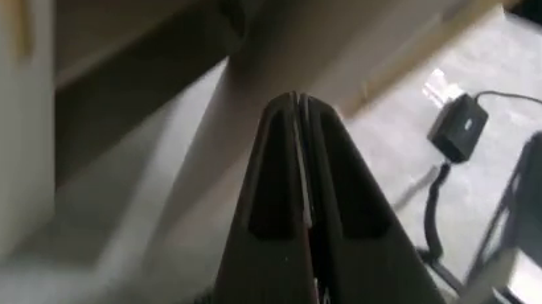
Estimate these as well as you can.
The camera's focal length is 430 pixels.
**is point 533,52 more distant from the lens than point 110,216
A) Yes B) No**
A

**Any idea how far point 419,115 is from point 492,161?
A) 107 mm B) 171 mm C) 273 mm**
C

**How far from the camera would you say point 492,161 is?
A) 1232 mm B) 2182 mm**
A

**Estimate the camera's range to point 25,116.
A) 311 mm B) 154 mm**
A

**How far is point 471,181 from where the picture was taken?
A) 1157 mm B) 1702 mm**
A

**Is point 419,115 out past 640 mm from the camera?
A) Yes B) No**
A

**Estimate the real-world distance between point 533,52 and point 514,36.
A) 404 mm B) 196 mm C) 95 mm**
C

